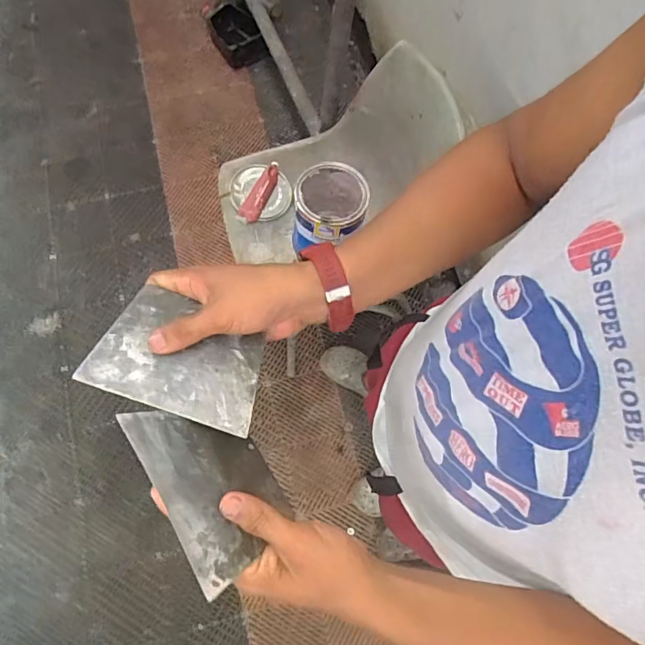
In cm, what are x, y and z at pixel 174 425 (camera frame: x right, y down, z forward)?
(-11.6, 8.1, 38.6)

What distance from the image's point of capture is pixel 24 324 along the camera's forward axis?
1601 mm

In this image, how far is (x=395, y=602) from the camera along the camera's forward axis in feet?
1.157

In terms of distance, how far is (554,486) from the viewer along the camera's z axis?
289mm

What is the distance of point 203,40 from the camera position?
192.0 cm

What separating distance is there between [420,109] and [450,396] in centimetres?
80.3

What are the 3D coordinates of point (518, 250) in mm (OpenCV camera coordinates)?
(135, -49, 336)

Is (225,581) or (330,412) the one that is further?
(330,412)

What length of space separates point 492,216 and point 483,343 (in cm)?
13.4

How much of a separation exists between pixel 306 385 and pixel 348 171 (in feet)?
2.251

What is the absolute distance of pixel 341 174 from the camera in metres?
1.111

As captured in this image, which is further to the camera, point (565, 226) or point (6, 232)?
point (6, 232)

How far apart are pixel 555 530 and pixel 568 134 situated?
0.252 metres

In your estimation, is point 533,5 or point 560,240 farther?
point 533,5

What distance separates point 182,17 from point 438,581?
2.264 m

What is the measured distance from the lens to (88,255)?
1.690m

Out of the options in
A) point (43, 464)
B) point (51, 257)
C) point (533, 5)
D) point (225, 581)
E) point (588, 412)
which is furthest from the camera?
point (51, 257)

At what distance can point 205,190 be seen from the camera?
176.4cm

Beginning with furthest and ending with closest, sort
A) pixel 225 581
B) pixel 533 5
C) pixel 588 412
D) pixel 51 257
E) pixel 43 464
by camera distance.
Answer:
pixel 51 257 → pixel 43 464 → pixel 533 5 → pixel 225 581 → pixel 588 412

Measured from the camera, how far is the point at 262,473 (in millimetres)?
405

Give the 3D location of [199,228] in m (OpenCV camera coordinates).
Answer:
(-0.423, -0.322, 1.687)

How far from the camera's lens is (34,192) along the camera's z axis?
5.658ft

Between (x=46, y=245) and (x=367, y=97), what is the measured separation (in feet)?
3.972
